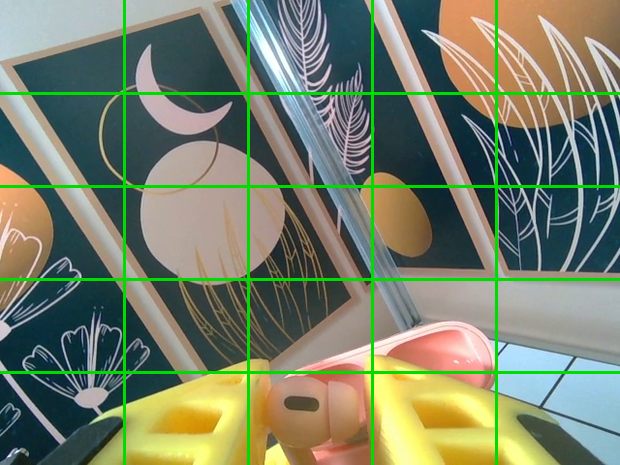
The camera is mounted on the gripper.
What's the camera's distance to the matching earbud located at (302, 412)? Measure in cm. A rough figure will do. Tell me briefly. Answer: About 9 cm.
